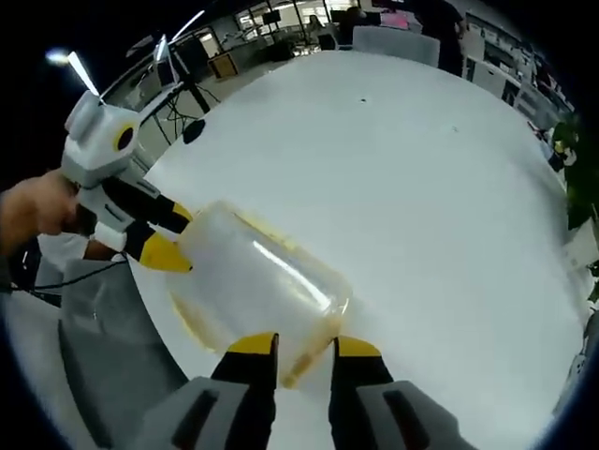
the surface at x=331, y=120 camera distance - 33 cm
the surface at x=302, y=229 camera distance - 24 cm
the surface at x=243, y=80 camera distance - 287 cm
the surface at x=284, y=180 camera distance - 28 cm
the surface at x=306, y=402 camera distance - 15 cm
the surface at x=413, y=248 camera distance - 20 cm
